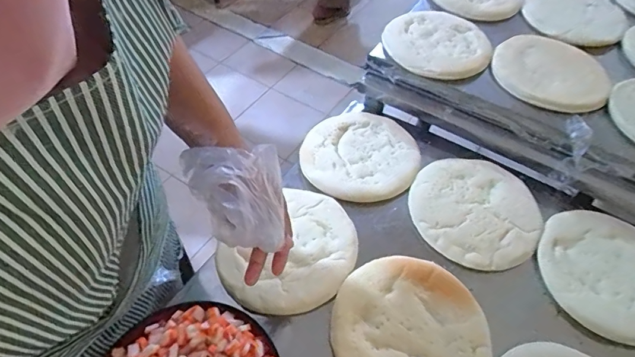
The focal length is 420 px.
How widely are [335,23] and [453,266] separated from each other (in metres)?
1.958

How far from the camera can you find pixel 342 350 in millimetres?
511

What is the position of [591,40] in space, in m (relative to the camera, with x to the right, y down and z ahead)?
(0.597, -0.301, 0.917)

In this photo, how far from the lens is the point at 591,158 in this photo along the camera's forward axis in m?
0.672

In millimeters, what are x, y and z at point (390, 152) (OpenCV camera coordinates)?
(124, -45, 717)

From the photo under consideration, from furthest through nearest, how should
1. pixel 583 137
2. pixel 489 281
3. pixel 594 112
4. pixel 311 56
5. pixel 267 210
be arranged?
pixel 311 56
pixel 594 112
pixel 583 137
pixel 489 281
pixel 267 210

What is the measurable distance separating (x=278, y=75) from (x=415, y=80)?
4.298ft

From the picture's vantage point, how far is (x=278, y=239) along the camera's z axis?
1.329ft

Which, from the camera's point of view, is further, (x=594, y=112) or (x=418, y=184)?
(x=594, y=112)

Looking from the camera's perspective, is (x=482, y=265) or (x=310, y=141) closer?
(x=482, y=265)

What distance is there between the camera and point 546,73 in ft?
2.464

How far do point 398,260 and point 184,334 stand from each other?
0.297 metres

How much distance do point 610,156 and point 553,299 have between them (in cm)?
25.5

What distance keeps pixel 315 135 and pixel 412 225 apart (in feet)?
0.768

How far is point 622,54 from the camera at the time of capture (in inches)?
32.66

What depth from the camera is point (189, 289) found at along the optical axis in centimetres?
65.1

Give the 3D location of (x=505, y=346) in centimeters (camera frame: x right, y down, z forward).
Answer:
(24.0, 21.4, 53.7)

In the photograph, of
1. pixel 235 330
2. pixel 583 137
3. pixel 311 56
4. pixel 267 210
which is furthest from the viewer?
pixel 311 56

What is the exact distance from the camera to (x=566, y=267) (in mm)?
608

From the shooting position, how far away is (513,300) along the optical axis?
0.578 metres

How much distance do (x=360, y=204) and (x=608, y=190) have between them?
15.85 inches

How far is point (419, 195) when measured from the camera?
0.662 metres

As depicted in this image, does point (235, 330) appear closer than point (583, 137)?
Yes
